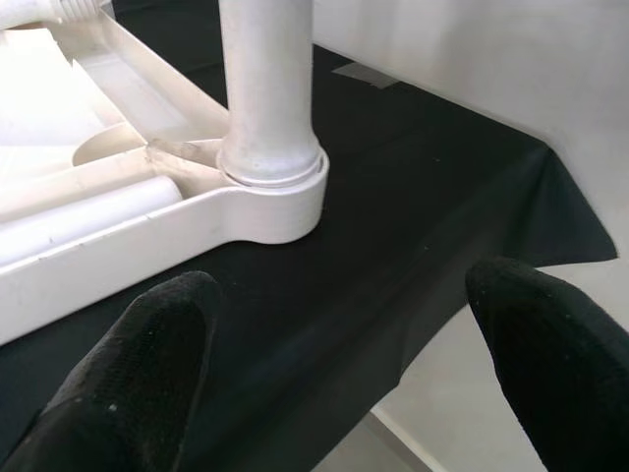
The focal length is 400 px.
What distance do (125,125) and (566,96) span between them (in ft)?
1.062

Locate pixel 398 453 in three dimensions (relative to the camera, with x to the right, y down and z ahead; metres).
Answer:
(0.162, 0.429, 0.804)

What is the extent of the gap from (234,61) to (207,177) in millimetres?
63

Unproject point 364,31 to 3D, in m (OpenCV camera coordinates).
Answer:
(0.048, -0.214, 0.414)

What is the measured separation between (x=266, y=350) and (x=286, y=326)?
0.58 inches

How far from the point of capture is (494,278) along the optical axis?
9.0 centimetres

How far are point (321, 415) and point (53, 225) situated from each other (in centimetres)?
15.6

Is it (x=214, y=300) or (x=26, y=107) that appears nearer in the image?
(x=214, y=300)

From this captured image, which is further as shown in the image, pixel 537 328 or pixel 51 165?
pixel 51 165

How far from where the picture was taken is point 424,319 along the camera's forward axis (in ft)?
0.834

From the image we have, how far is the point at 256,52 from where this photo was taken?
152mm

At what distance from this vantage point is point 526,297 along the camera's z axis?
3.09 inches

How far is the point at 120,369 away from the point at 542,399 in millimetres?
73

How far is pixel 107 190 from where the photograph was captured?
20.6 centimetres

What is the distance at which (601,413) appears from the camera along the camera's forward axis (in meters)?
0.061

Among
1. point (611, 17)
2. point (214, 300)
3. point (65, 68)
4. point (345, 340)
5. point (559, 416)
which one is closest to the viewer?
point (559, 416)

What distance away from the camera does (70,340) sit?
17.6 centimetres

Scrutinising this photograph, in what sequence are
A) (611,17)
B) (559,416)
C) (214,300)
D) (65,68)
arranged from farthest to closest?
(65,68) → (611,17) → (214,300) → (559,416)

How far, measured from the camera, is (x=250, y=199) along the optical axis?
19.3 centimetres

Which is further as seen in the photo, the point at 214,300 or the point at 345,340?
the point at 345,340

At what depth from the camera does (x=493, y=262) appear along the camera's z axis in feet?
0.309

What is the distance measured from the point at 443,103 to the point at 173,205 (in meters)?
0.271

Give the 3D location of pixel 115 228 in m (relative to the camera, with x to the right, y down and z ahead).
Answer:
(-0.088, -0.005, 0.175)
